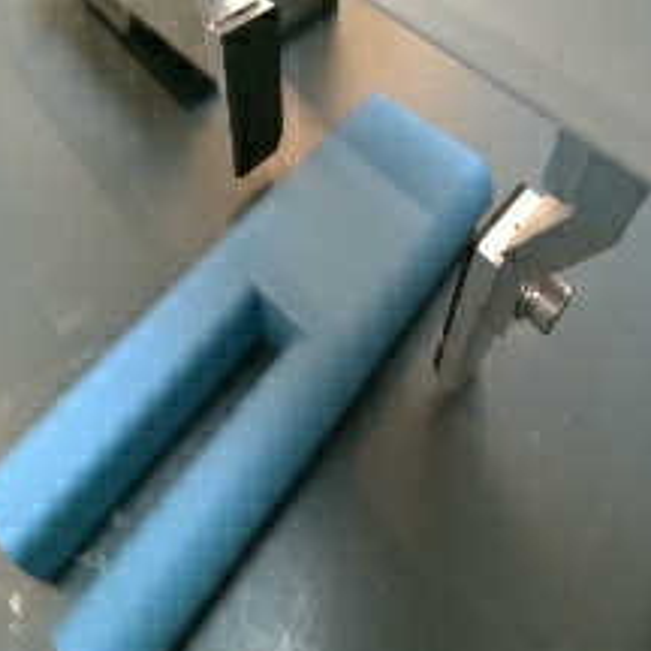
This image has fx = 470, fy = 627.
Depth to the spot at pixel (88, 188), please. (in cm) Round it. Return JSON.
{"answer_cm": 18}
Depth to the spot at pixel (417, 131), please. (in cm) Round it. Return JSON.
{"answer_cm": 16}
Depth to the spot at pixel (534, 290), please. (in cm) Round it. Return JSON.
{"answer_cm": 11}
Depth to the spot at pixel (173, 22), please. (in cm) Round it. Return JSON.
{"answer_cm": 22}
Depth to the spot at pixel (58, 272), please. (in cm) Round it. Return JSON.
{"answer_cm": 16}
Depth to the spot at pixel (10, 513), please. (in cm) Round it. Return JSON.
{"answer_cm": 10}
